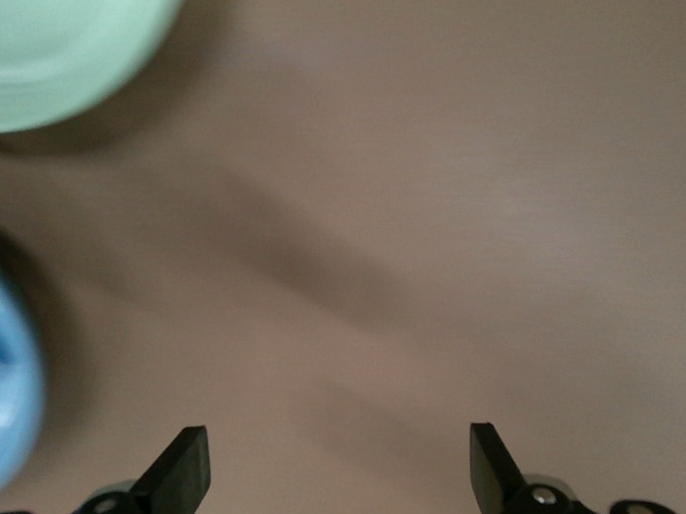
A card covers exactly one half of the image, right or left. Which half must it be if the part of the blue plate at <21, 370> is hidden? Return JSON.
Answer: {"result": "left"}
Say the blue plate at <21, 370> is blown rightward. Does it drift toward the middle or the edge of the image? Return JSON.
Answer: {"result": "the middle"}
